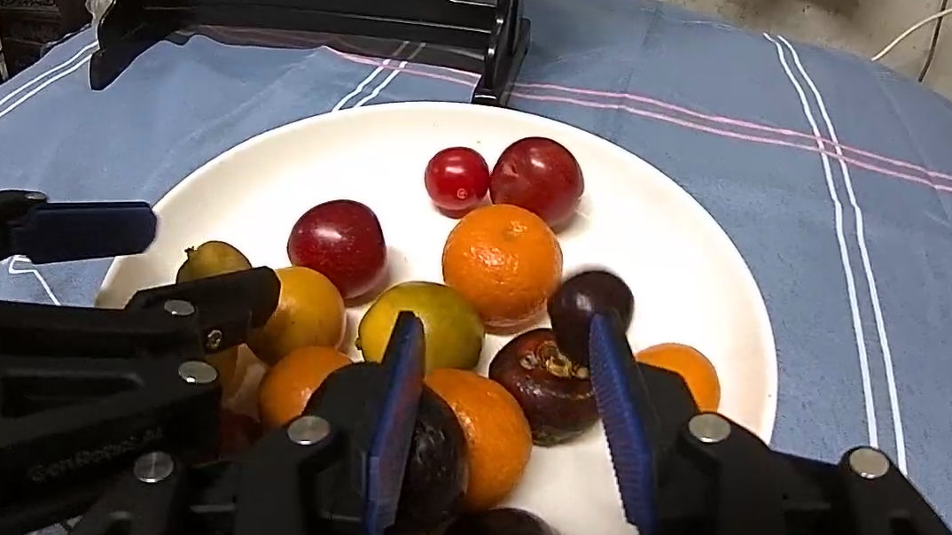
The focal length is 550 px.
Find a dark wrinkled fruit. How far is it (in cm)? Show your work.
Position in the image: (589, 291)
Endpoints: (556, 341), (622, 282)
Size in pixels = sqrt((622 - 556)^2 + (341 - 282)^2) = 89 px
True size: about 2.8 cm
Distance from the camera = focal length * true size / size in pixels = 550 * 2.8 / 89 = 17.3 cm
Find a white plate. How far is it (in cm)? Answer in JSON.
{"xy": [639, 228], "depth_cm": 24.0}
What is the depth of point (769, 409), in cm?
15.2
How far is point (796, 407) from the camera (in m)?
0.179
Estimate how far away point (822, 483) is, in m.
0.067
